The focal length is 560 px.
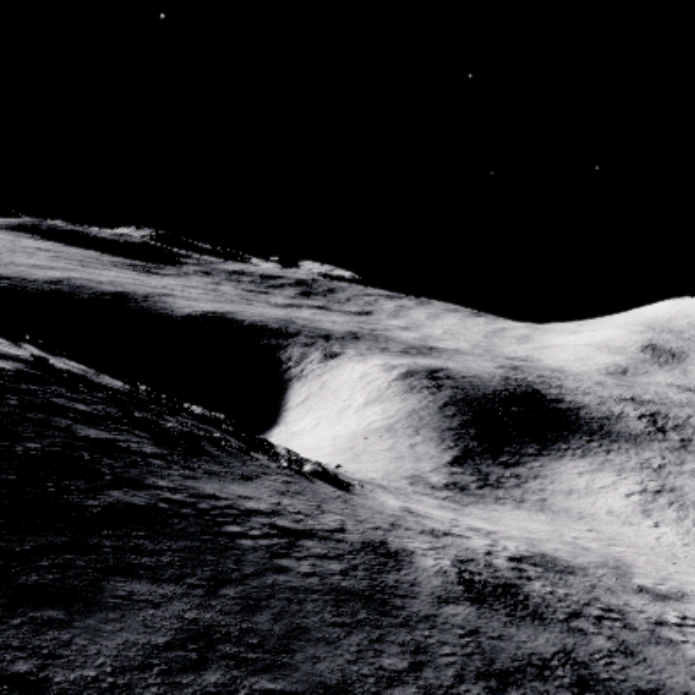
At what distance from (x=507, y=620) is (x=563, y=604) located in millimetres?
3923

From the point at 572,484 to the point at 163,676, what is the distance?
58.3 meters

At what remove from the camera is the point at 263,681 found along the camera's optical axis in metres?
10.1

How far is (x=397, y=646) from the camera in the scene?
42.4 feet

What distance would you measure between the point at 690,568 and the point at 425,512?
1986 centimetres

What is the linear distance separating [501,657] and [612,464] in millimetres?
60133

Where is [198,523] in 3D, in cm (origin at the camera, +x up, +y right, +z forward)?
(-506, -418, 1540)

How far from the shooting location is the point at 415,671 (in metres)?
12.2

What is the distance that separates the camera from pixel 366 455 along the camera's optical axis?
6058 cm

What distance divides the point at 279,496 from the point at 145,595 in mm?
9220

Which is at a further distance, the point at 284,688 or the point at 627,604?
the point at 627,604

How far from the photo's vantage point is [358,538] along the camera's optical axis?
1892 cm

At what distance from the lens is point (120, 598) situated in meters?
11.0

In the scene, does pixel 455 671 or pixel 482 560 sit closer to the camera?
pixel 455 671

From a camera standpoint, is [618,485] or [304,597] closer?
[304,597]

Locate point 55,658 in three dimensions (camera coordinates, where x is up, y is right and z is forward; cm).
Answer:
(-532, -494, 895)

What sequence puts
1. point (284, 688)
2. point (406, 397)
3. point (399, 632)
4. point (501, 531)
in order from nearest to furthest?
1. point (284, 688)
2. point (399, 632)
3. point (501, 531)
4. point (406, 397)

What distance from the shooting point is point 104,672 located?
9.02 m

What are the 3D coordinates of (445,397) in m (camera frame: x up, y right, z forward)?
(-7.76, 13.83, 78.48)

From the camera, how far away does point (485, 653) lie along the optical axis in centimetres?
1393

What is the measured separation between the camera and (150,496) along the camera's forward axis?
15.9 meters

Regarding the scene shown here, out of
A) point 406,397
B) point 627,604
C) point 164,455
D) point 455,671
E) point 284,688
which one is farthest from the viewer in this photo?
point 406,397

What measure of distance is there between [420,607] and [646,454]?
223ft
